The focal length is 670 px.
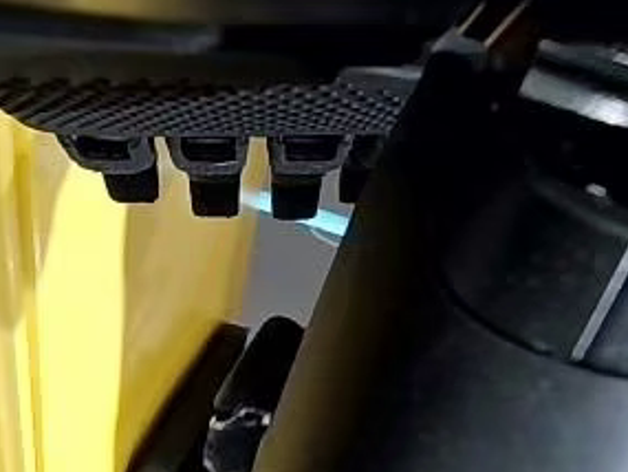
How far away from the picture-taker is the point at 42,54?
2.55 inches

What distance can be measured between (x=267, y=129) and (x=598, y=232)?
2.20 inches

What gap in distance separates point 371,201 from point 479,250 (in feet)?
0.05

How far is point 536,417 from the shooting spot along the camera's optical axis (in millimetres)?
63

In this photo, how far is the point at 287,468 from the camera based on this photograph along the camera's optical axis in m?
0.08

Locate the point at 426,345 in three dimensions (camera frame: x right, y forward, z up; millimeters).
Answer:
(11, 64, -10)

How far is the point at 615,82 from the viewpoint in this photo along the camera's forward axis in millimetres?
62

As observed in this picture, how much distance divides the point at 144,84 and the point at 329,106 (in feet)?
0.08

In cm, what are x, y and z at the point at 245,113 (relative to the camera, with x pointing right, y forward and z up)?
(-1.0, 9.6, 1.7)

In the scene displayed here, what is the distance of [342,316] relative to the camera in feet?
0.24

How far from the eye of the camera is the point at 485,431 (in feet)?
0.21

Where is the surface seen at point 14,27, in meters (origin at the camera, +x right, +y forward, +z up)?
(-0.028, 0.061, 0.019)

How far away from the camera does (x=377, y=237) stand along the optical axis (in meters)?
0.07

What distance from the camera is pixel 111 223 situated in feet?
1.13

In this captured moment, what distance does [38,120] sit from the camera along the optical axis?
0.09 metres

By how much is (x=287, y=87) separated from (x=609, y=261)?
46 millimetres
